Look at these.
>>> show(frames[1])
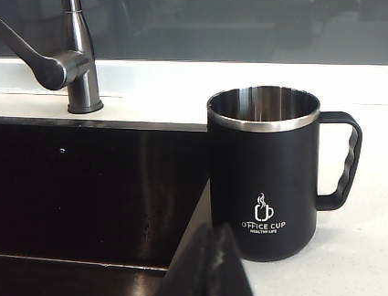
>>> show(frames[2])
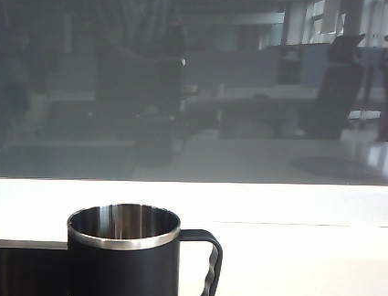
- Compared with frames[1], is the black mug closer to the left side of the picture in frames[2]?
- yes
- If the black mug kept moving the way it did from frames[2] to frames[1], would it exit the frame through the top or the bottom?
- the top
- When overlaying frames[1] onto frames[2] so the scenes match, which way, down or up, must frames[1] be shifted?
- down
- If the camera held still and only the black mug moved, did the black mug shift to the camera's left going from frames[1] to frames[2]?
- yes
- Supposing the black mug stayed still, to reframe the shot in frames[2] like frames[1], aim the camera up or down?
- down
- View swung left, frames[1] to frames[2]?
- no
